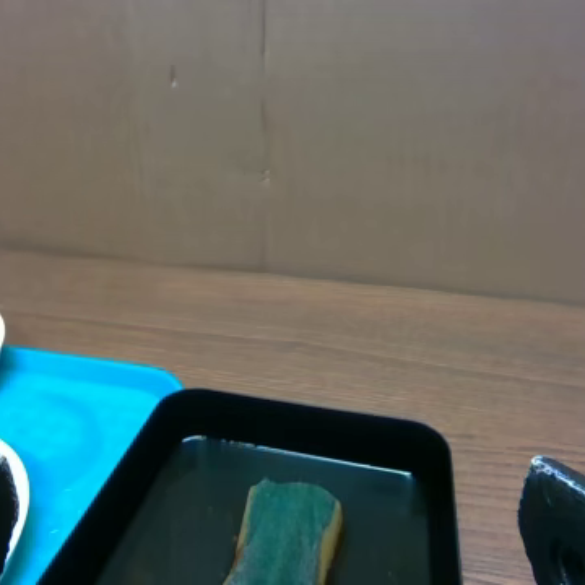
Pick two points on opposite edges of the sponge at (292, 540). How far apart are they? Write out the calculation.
True span ≈ 5.0 cm
Opposite edges: (241, 527), (334, 551)
Span in pixels = sqrt((334 - 241)^2 + (551 - 527)^2) = 96 px
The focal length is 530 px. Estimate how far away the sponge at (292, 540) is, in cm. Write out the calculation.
Depth = focal length * true span / span in pixels = 530 * 5.0 / 96 = 27.6 cm
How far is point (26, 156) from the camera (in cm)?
68.1
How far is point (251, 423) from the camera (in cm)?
36.1
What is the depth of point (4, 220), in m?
0.736
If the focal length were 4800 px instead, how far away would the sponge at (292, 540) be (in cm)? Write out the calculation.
Depth = focal length * true span / span in pixels = 4800 * 5.0 / 96 = 250.0 cm
